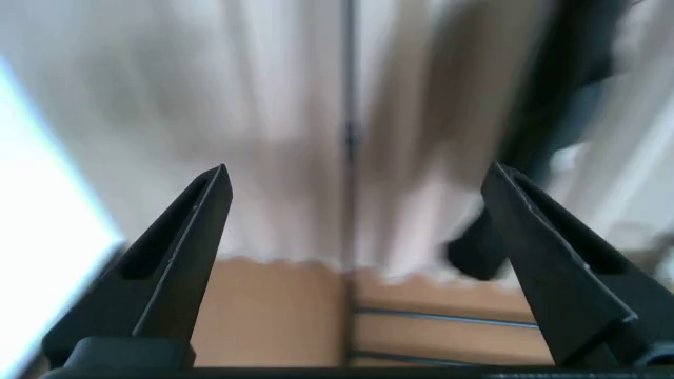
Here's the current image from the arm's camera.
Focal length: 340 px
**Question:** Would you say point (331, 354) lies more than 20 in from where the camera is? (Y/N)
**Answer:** Y.

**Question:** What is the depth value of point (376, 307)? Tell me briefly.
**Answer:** Approximately 51.8 in.

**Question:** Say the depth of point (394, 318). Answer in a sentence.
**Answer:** I'd estimate 50.3 in.

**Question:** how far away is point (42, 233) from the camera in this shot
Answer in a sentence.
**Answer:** The camera is 44.4 in from point (42, 233).

